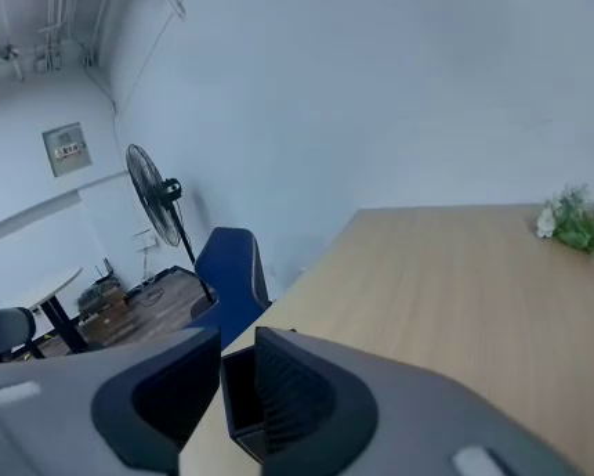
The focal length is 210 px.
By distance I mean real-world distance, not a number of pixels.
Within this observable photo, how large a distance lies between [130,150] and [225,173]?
0.680 meters

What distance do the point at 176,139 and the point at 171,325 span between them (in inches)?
60.29

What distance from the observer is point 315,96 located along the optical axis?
759 mm

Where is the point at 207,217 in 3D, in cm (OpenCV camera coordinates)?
(-67.2, -15.3, 148.7)

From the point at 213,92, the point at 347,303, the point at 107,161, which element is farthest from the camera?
the point at 107,161

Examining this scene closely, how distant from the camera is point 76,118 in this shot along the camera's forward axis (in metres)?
1.337

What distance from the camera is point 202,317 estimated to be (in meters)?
0.924

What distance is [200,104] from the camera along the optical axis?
1.037 metres

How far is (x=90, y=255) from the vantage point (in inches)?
64.96

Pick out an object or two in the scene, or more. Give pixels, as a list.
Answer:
- holder (234,403)

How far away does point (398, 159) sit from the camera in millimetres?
735

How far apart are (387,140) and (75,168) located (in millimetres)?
2894

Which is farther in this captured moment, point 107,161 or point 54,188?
point 107,161

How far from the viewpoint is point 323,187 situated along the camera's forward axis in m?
0.937

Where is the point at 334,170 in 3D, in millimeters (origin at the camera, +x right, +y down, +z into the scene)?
(166, -277, 876)

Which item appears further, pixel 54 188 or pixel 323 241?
pixel 54 188

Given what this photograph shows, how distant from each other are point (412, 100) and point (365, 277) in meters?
0.601

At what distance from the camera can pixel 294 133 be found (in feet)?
2.890
